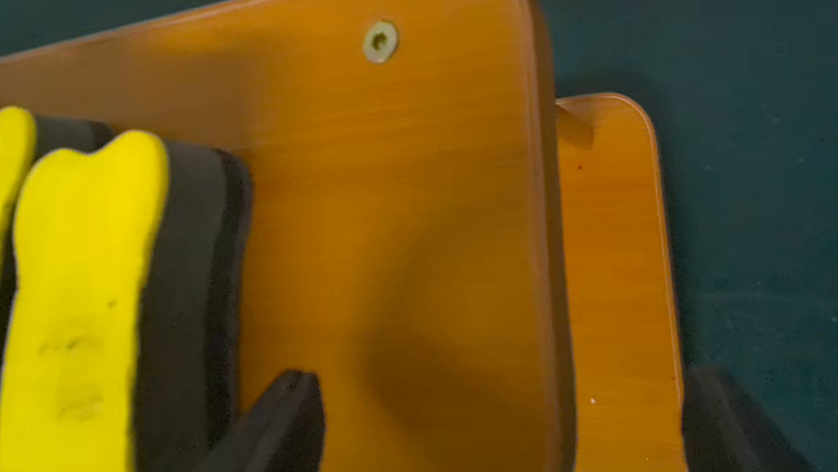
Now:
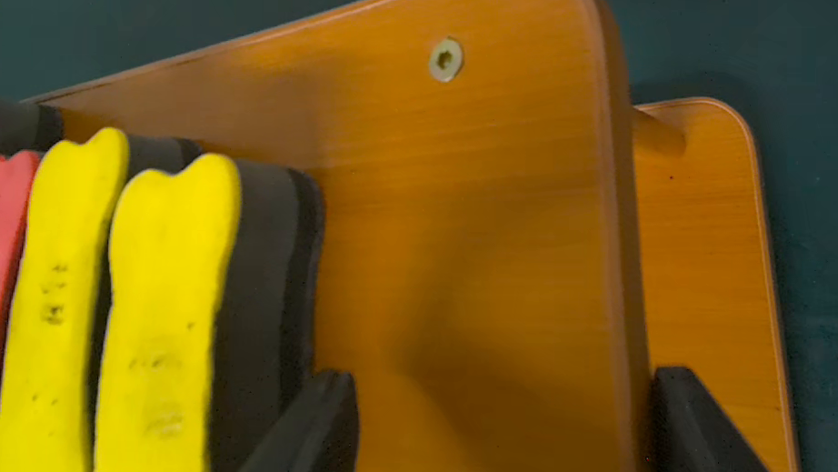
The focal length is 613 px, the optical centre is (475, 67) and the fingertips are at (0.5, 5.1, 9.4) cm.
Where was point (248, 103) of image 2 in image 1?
[167, 84]
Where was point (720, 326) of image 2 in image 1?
[623, 305]
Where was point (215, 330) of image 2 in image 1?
[141, 307]
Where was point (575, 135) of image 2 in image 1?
[510, 112]
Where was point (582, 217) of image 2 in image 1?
[516, 191]
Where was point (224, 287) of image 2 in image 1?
[150, 264]
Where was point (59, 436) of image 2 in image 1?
out of view
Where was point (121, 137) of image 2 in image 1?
[26, 116]
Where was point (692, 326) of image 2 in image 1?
[599, 306]
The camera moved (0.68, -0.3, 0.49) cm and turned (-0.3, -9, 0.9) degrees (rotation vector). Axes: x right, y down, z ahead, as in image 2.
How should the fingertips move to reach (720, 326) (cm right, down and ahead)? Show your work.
Same point in image 1: (623, 305)
Lens distortion: small
With the camera's turn undone = (623, 305) rotated by (0.3, 9, -0.9) degrees = (733, 311)
Parallax in y = 311 − 326 = -15 px
Pixels from centre = 311 − 67 = 244 px
Depth = (focal length × move down − pixels from centre × move ahead) ÷ parallax = (613 × (-0.3) − 244 × 0.49) ÷ (-15) = (-183.9 − 119.56) ÷ (-15) = -303.46 ÷ (-15) = 20.2 cm
Right of the camera ≈ 8.1 cm
Down from the camera ≈ 8.0 cm
From the fingertips = (right, down, depth) − fingertips = (8.1, 8.0, 20.2) − (0.5, 5.1, 9.4) = (7.6, 2.9, 10.8) cm
Between the fingers? no
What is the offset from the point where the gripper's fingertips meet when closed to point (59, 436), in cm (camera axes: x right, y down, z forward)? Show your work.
Same point in image 1: out of view, so can't triangulate
Depth ≈ 11.7 cm
Right of the camera ≈ -8.0 cm
Down from the camera ≈ 6.6 cm
From the fingertips = (right, down, depth) − fingertips = (-8.0, 6.6, 11.7) − (0.5, 5.1, 9.4) = (-8.5, 1.5, 2.3) cm
Between the fingers? no
